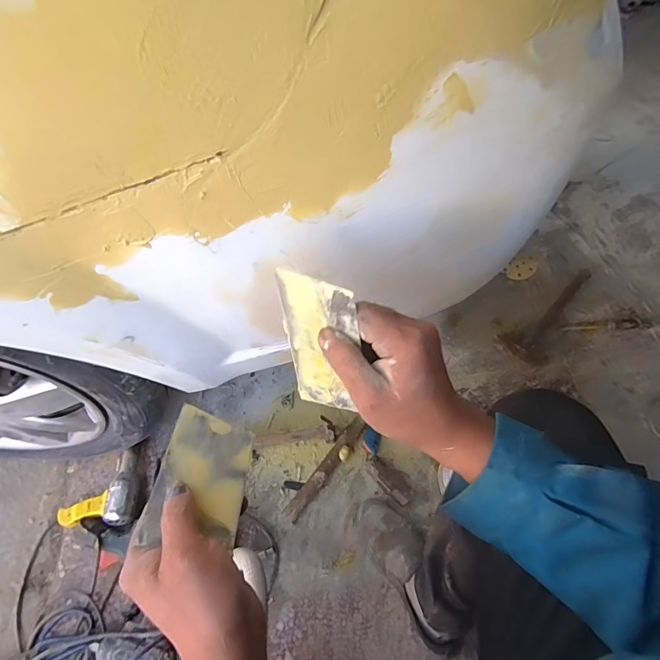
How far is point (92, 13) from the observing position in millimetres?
231

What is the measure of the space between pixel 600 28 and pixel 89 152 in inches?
16.19

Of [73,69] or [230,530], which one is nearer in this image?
[73,69]

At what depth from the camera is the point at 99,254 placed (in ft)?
1.24

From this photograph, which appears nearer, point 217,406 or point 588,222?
point 217,406

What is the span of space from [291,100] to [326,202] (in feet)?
0.32

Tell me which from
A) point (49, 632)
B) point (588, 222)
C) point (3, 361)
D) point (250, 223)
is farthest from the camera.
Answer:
point (588, 222)

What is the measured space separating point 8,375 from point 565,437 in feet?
2.40

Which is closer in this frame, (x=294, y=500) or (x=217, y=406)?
(x=294, y=500)

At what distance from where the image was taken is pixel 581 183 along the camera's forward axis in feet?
4.80

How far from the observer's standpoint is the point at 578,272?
1.18 meters

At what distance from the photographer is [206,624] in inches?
10.50

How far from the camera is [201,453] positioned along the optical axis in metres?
0.36

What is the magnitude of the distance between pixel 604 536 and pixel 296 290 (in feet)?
0.96

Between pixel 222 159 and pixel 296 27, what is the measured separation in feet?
0.34

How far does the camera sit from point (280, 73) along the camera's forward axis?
10.91 inches

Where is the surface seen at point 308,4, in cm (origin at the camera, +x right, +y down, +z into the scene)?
(-1.3, -19.7, 25.1)

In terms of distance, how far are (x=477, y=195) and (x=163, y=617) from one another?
44.3cm

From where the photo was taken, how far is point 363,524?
2.618 feet

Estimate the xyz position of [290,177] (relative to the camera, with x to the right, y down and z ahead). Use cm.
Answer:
(-3.3, -12.7, 34.4)

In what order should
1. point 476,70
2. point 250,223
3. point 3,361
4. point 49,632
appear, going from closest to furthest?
point 476,70 < point 250,223 < point 3,361 < point 49,632

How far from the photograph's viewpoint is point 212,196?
34.3cm

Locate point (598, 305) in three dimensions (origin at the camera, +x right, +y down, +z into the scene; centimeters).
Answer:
(74.8, -6.9, 115.9)
